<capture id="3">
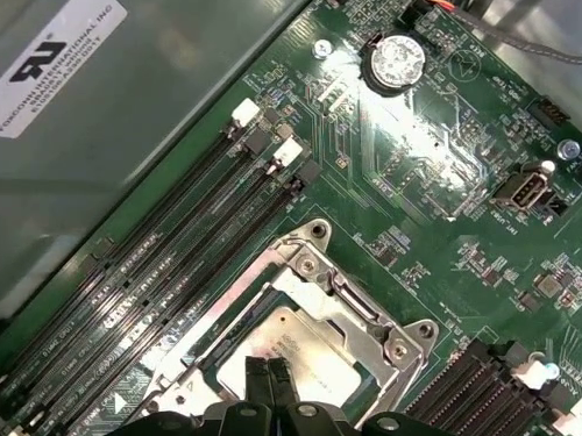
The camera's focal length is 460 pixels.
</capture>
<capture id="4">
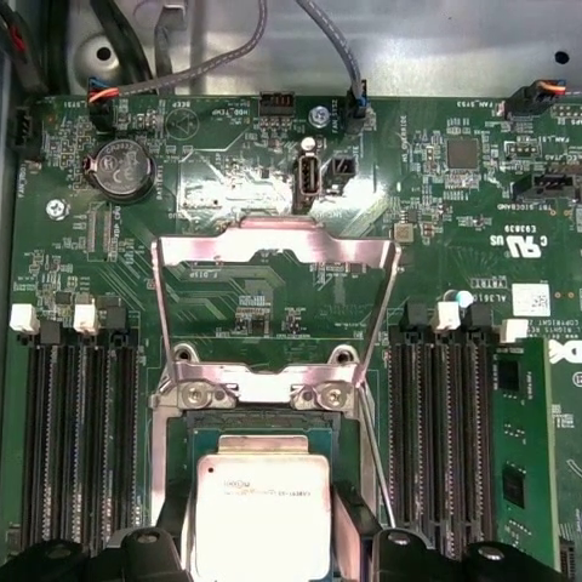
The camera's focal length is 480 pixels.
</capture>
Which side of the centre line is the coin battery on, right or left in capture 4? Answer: Left.
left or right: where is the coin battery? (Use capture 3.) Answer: Right.
